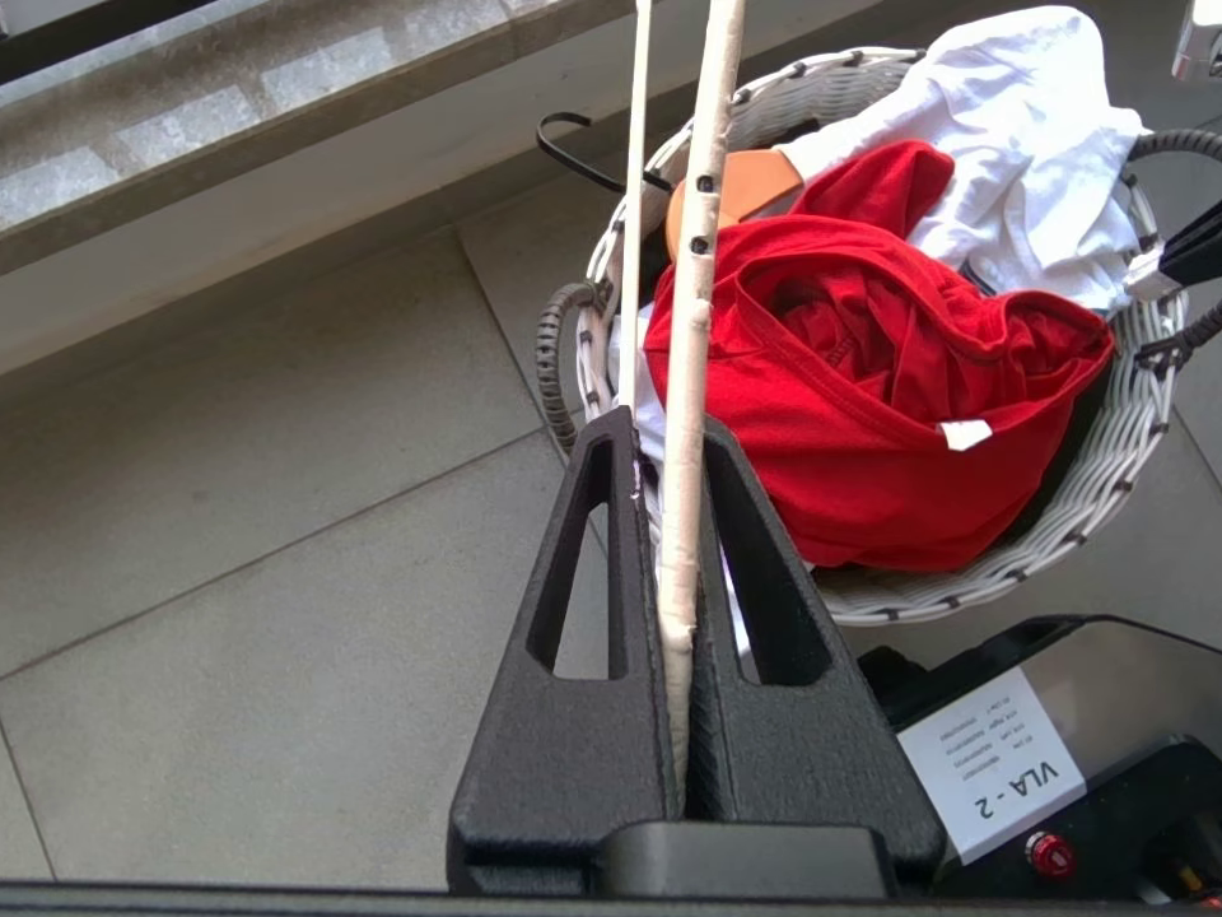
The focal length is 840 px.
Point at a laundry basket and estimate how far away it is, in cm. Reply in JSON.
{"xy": [829, 84], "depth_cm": 55.9}
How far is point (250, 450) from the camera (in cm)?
86.2
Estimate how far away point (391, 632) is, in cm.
84.5
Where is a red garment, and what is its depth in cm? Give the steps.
Position in the image: (863, 348)
Edges: (748, 223), (1020, 509)
Size in the image = sqrt((1020 - 748)^2 + (509 - 223)^2) = 395 px
True size ≈ 23.1 cm
Depth = focal length * true size / size in the image = 840 * 23.1 / 395 = 49.1 cm
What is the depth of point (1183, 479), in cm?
88.2
